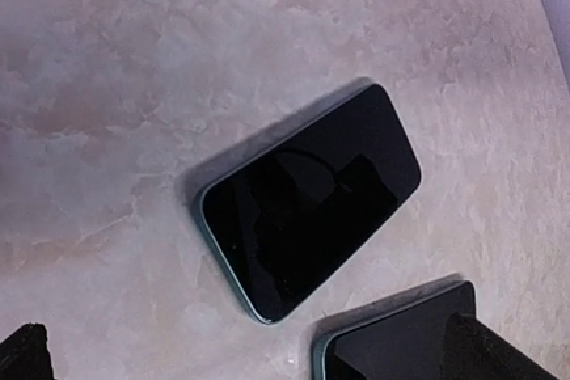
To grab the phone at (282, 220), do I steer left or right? right
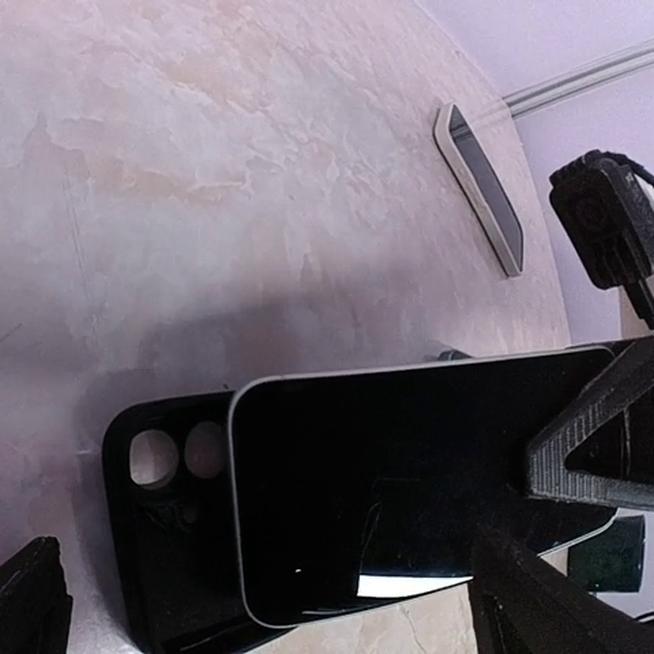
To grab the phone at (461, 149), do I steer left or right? right
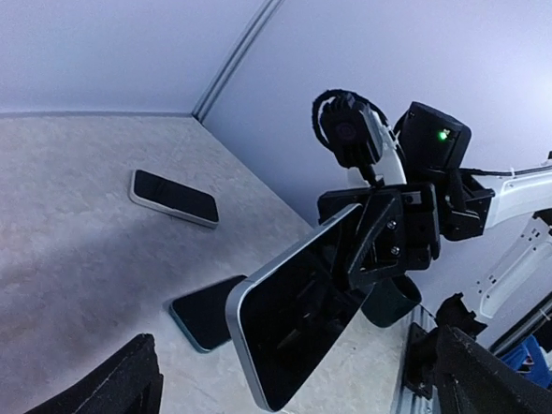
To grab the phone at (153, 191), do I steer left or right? left
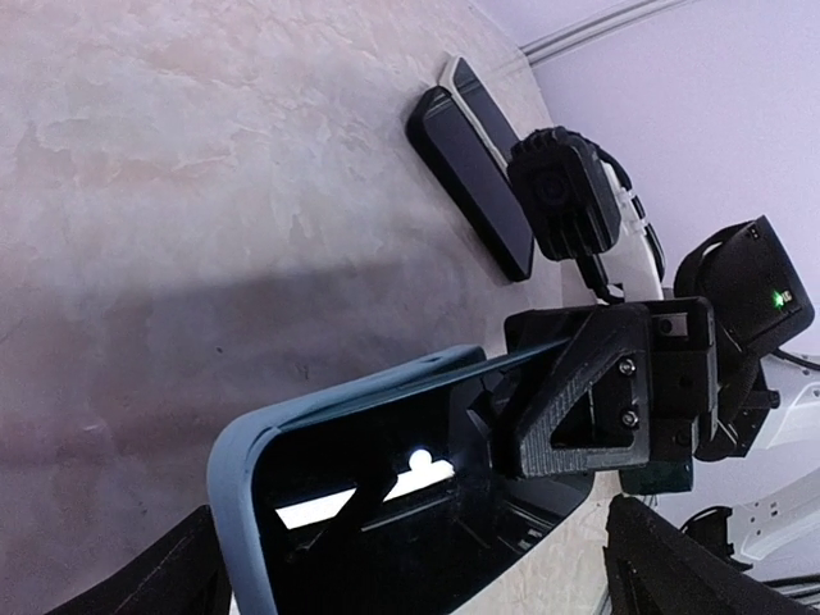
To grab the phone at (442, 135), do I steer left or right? right
